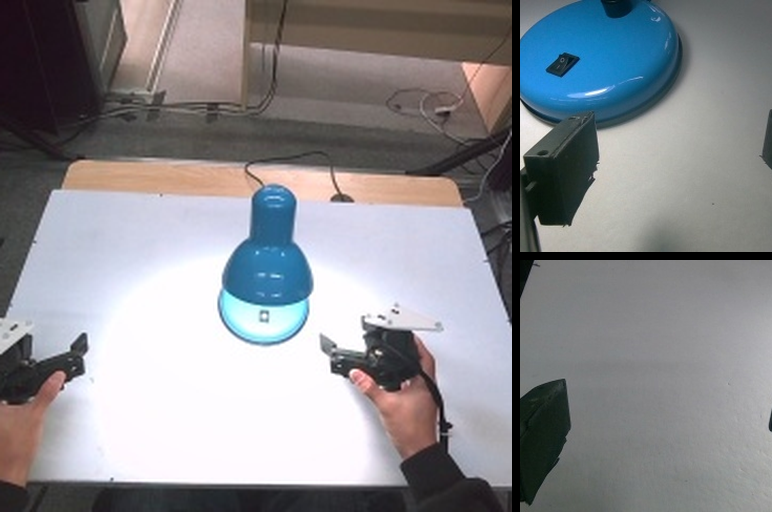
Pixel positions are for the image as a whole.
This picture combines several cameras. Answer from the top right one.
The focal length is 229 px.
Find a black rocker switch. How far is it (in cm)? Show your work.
Pixel: (562, 64)
Edge pixels: (552, 74), (572, 54)
Apparent size = √((572 - 552)² + (74 - 54)²) = 28 px
Actual size ≈ 2.0 cm
Distance from the camera = focal length · actual size / apparent size = 229 · 2.0 / 28 = 16.4 cm
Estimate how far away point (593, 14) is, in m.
0.198
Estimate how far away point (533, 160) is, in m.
0.063
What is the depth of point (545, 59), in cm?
17.2
